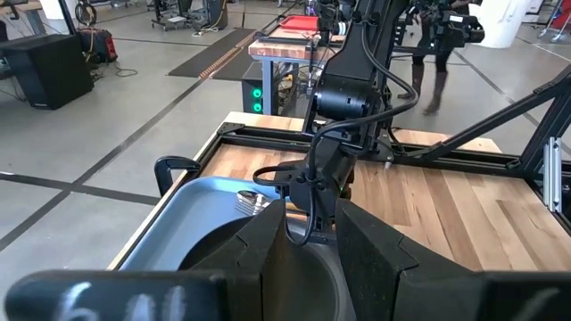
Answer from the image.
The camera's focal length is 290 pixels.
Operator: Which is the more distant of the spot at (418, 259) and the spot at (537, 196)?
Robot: The spot at (537, 196)
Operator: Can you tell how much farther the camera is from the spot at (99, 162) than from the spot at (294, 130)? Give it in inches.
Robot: 51.1 inches
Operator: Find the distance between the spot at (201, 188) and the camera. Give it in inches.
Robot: 23.1 inches
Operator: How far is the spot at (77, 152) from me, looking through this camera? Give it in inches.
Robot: 86.6 inches
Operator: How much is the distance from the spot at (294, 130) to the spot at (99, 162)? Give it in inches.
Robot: 75.4 inches
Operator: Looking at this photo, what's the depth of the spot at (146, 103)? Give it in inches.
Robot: 116.2 inches
